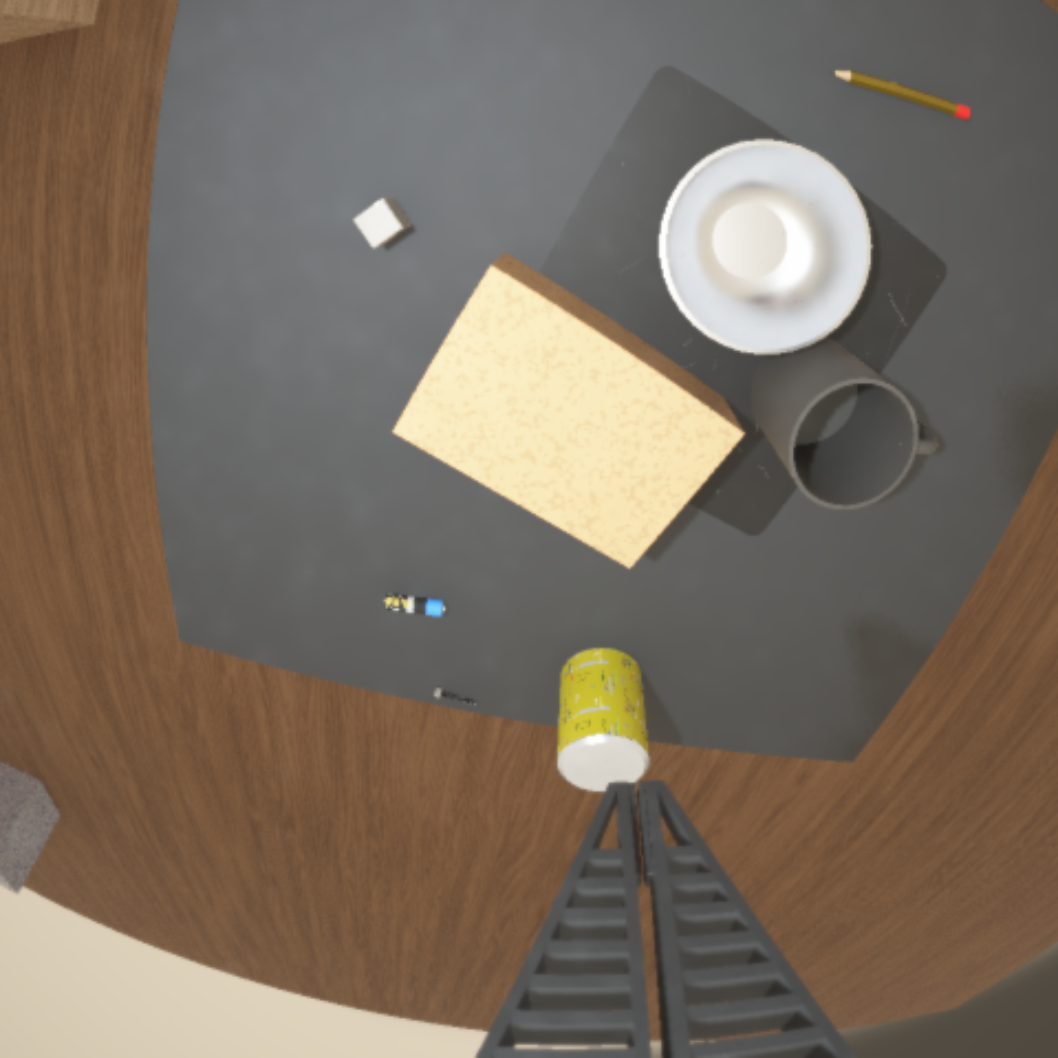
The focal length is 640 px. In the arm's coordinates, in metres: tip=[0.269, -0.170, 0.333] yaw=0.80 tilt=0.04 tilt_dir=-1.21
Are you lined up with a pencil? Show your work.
Pencil: at (902, 93)
Spot straight below the gripper: (600, 375)
Offset right in the picture ≈ 0.203 m
Offset up in the picture ≈ 0.194 m
Picture right, in the arm's axes = (cos(yaw), sin(yaw)) = (cos(0.80), sin(0.80)) = (0.697, 0.717)
Picture up, in the arm's axes = (-sin(yaw), cos(yaw)) = (-0.717, 0.697)
Move = offset right * picture right + offset up * picture up = 0.203 * (0.697, 0.717) + 0.194 * (-0.717, 0.697) = (0.002, 0.281) m
Target = tip + move = (0.269, -0.170) + (0.002, 0.281) = (0.271, 0.111) m
Length of the move = sqrt(0.002^2 + 0.281^2) = 0.281 m
Lined up (within 0.02 m)? 0.281 >= 0.02, so no
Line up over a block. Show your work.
Block: at (382, 221)
Spot straight below the gripper: (600, 375)
Offset right in the picture ≈ -0.136 m
Offset up in the picture ≈ 0.094 m
Picture right, in the arm's axes = (cos(yaw), sin(yaw)) = (cos(0.80), sin(0.80)) = (0.697, 0.717)
Picture up, in the arm's axes = (-sin(yaw), cos(yaw)) = (-0.717, 0.697)
Move = offset right * picture right + offset up * picture up = -0.136 * (0.697, 0.717) + 0.094 * (-0.717, 0.697) = (-0.162, -0.032) m
Target = tip + move = (0.269, -0.170) + (-0.162, -0.032) = (0.107, -0.202) m
Length of the move = sqrt((-0.162)^2 + (-0.032)^2) = 0.165 m
Lined up already (within 0.02 m)? 0.165 >= 0.02, so no
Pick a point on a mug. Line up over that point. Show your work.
Mug: at (840, 428)
Spot straight below the gripper: (600, 375)
Offset right in the picture ≈ 0.184 m
Offset up in the picture ≈ -0.056 m
Picture right, in the arm's axes = (cos(yaw), sin(yaw)) = (cos(0.80), sin(0.80)) = (0.697, 0.717)
Picture up, in the arm's axes = (-sin(yaw), cos(yaw)) = (-0.717, 0.697)
Move = offset right * picture right + offset up * picture up = 0.184 * (0.697, 0.717) + (-0.056) * (-0.717, 0.697) = (0.168, 0.093) m
Target = tip + move = (0.269, -0.170) + (0.168, 0.093) = (0.437, -0.077) m
Length of the move = sqrt(0.168^2 + 0.093^2) = 0.192 m
Lined up already (within 0.02 m)? 0.192 >= 0.02, so no
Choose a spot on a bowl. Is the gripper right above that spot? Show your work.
Bowl: at (765, 247)
Spot straight below the gripper: (600, 375)
Offset right in the picture ≈ 0.112 m
Offset up in the picture ≈ 0.073 m
Picture right, in the arm's axes = (cos(yaw), sin(yaw)) = (cos(0.80), sin(0.80)) = (0.697, 0.717)
Picture up, in the arm's axes = (-sin(yaw), cos(yaw)) = (-0.717, 0.697)
Move = offset right * picture right + offset up * picture up = 0.112 * (0.697, 0.717) + 0.073 * (-0.717, 0.697) = (0.026, 0.131) m
Target = tip + move = (0.269, -0.170) + (0.026, 0.131) = (0.295, -0.039) m
Length of the move = sqrt(0.026^2 + 0.131^2) = 0.134 m
Lined up (within 0.02 m)? 0.134 >= 0.02, so no
